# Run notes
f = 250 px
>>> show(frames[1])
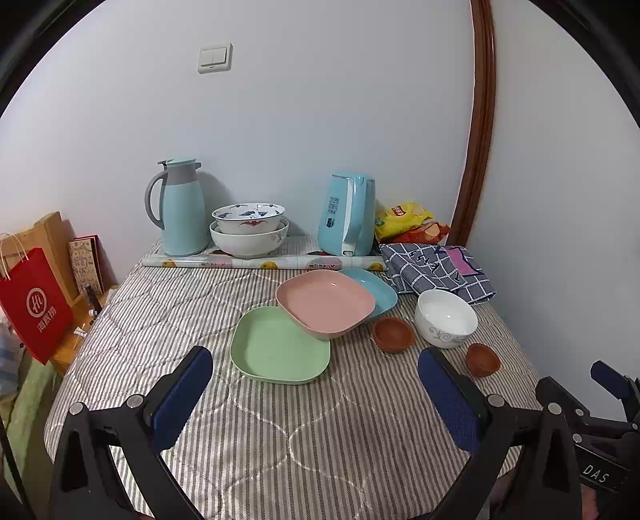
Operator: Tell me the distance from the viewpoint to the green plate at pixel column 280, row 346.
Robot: It's 36.8cm away.
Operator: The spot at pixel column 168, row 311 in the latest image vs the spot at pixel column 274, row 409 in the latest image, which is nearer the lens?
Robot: The spot at pixel column 274, row 409 in the latest image, it seems.
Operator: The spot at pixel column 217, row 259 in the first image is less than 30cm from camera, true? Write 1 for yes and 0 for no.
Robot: 0
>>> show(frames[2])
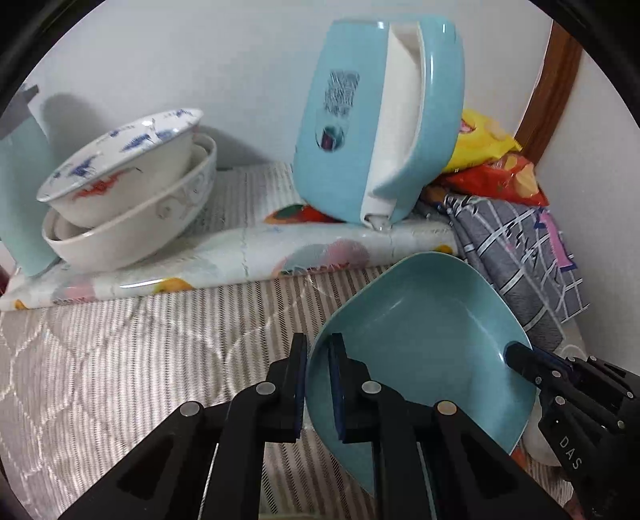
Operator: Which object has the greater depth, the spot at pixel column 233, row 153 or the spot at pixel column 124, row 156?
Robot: Looks like the spot at pixel column 233, row 153.
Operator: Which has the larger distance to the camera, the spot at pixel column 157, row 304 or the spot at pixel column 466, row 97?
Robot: Looks like the spot at pixel column 466, row 97.
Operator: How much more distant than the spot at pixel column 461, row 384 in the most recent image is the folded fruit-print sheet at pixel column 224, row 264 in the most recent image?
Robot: The gap is 5.1cm.
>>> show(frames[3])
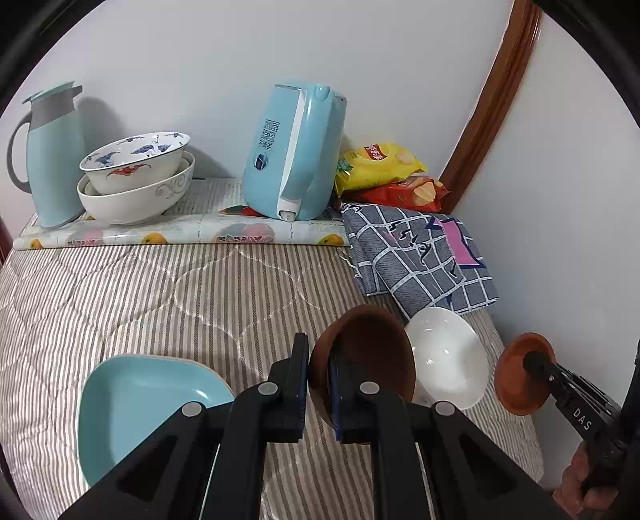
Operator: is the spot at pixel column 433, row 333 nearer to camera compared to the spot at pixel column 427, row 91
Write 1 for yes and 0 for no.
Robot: 1
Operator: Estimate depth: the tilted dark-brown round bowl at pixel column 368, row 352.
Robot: I'd estimate 13.5cm.
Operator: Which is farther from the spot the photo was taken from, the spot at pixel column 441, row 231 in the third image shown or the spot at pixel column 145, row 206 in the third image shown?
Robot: The spot at pixel column 441, row 231 in the third image shown, it's more distant.
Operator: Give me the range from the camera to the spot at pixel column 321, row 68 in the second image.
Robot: Roughly 15.6cm.
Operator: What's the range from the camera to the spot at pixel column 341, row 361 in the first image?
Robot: It's 36.0cm away.
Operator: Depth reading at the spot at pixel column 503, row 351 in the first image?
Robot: Its depth is about 37.9cm.
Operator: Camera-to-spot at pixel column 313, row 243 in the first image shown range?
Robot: About 68.1cm from the camera.
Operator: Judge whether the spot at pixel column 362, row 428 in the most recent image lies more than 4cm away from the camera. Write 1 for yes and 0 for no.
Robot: 1
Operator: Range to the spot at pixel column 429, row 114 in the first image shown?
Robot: The camera is 55.8cm from the spot at pixel column 429, row 114 in the first image shown.
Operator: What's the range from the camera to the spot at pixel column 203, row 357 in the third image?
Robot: 21.3cm or so.
